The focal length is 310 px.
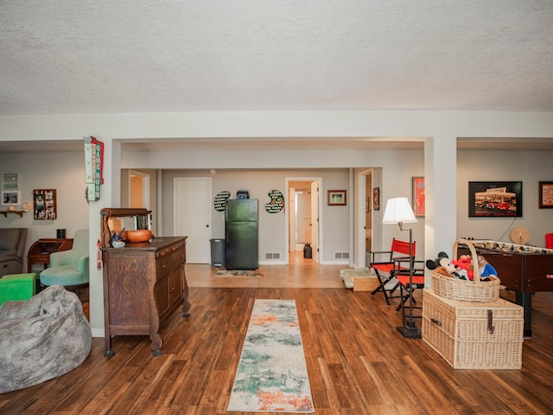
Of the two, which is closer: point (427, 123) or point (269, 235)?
point (427, 123)

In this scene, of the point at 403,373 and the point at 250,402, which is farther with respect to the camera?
the point at 403,373

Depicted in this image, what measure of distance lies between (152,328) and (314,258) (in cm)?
547

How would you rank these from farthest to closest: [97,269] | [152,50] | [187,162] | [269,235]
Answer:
[269,235] > [187,162] > [97,269] > [152,50]

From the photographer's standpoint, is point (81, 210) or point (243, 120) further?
point (81, 210)

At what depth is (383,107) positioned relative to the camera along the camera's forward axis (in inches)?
126

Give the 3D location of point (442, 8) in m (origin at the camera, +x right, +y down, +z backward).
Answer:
(0.84, -1.01, -1.60)

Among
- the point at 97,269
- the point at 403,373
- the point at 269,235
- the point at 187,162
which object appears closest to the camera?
the point at 403,373

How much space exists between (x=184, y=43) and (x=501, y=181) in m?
5.74

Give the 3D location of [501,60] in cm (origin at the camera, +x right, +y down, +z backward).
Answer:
(155, -101, -218)

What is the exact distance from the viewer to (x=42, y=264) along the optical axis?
17.6 feet

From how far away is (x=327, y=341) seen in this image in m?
3.03

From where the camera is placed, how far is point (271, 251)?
23.6 ft

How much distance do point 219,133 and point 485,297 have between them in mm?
2916

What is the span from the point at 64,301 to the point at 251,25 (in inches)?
107

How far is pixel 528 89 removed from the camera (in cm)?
273

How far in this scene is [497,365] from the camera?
2549mm

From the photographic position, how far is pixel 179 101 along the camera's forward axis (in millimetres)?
2996

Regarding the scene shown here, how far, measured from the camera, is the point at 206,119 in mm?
3328

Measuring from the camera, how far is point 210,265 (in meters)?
6.95

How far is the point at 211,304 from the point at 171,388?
6.39 ft

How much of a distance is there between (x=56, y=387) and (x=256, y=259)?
444cm

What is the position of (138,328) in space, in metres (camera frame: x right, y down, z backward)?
(-1.25, 1.09, -2.82)
